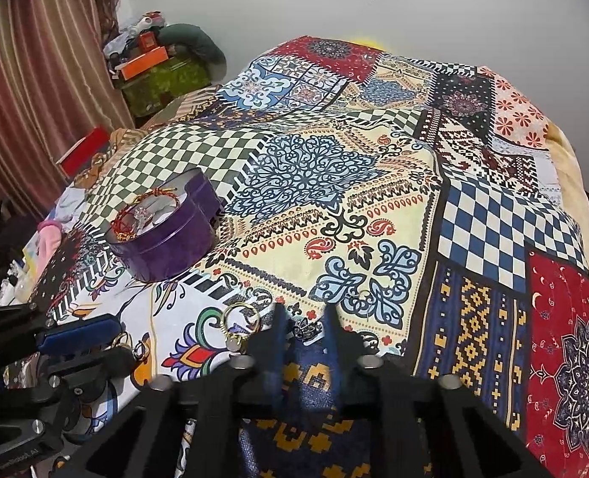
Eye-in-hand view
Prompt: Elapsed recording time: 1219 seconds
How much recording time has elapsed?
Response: 1219 seconds

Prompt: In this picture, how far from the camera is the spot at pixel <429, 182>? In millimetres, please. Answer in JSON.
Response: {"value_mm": 168}

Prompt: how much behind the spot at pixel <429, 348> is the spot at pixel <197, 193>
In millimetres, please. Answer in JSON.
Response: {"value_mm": 73}

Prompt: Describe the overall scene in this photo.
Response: A black robotic gripper reaches over a surface covered with a colorful patchwork-print cloth of checks, flowers and medallions. Small pieces of jewelry lie on the cloth, and a purple container with red and gold items sits to the left. Striped curtains and a pile of assorted belongings are in the background.

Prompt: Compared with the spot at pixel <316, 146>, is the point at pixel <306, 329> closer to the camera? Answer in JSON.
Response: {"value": true}

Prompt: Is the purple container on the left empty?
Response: No, it holds some items.

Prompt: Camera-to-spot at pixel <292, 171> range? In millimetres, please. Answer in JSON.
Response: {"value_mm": 230}

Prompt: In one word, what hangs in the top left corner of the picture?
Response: Curtain

